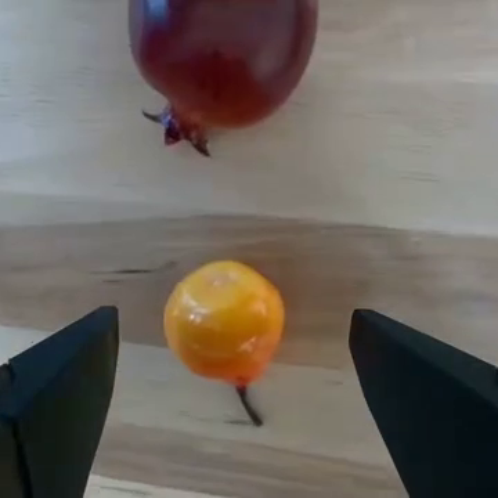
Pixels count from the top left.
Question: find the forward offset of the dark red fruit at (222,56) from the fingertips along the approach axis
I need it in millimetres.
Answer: 16 millimetres

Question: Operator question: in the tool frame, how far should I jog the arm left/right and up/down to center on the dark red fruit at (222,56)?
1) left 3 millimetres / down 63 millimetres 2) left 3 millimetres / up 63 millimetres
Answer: 2) left 3 millimetres / up 63 millimetres

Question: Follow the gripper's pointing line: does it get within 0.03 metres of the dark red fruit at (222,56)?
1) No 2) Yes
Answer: 1) No

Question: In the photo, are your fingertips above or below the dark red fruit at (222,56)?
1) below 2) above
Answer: 1) below

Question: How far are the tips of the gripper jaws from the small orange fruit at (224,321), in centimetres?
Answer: 0.4 centimetres

